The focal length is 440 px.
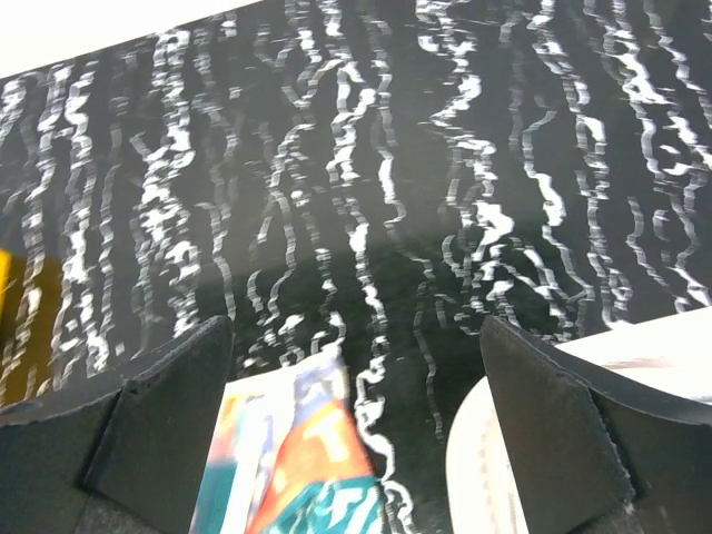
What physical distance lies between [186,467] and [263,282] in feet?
1.050

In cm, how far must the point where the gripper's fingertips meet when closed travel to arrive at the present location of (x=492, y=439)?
17.2

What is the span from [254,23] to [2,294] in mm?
430

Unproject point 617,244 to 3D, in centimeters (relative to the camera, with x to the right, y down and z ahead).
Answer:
(21.8, -2.3, 36.6)

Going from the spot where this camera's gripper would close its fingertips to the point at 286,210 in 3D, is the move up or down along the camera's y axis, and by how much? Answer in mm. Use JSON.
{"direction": "up", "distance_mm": 81}

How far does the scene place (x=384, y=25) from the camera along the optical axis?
1.600 feet

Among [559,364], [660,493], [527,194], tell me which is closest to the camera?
[660,493]

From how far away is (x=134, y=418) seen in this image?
0.281 feet

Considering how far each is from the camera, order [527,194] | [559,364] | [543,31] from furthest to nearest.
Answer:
[543,31] → [527,194] → [559,364]

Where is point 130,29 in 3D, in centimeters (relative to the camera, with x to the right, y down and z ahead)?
(-29.8, -31.4, 55.8)

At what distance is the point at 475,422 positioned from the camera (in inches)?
10.66

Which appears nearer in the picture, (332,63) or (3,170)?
(332,63)

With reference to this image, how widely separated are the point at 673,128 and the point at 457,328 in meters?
0.265

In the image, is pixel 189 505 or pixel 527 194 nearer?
pixel 189 505

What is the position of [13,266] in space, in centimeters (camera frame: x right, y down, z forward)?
(-39.9, -0.6, 49.6)

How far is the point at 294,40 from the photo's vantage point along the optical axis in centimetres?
50.8

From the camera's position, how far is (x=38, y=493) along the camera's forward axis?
0.201 feet

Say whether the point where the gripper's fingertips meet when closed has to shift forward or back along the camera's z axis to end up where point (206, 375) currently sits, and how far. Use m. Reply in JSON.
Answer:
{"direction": "back", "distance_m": 0.024}

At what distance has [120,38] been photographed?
568 mm

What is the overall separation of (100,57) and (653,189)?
0.664 metres

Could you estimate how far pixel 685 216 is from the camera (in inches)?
14.24

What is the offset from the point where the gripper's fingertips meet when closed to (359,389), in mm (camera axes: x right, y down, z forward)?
(1, 82, 226)

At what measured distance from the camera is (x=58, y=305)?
1.531 ft

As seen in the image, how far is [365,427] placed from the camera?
0.365m

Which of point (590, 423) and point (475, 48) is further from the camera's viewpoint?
point (475, 48)

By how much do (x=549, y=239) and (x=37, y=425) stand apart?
385 millimetres

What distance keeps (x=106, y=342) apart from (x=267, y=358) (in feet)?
0.587
